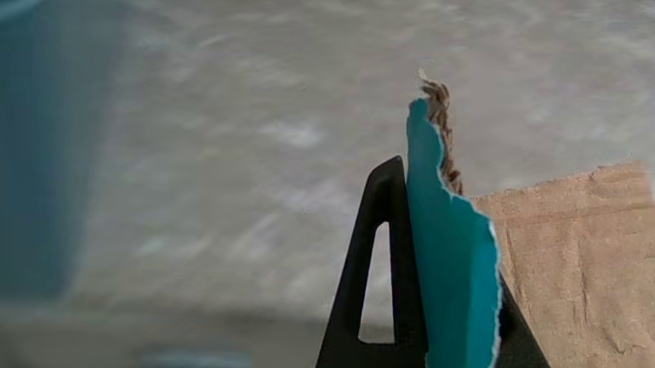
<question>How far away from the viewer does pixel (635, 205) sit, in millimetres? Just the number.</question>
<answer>114</answer>
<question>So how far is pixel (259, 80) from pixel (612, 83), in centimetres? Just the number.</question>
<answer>39.7</answer>
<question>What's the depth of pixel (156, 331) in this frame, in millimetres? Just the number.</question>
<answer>290</answer>
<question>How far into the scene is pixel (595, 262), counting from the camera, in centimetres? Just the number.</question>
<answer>10.8</answer>
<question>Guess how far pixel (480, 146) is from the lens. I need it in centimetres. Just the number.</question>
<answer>45.3</answer>
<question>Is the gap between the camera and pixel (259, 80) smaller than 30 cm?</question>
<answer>No</answer>
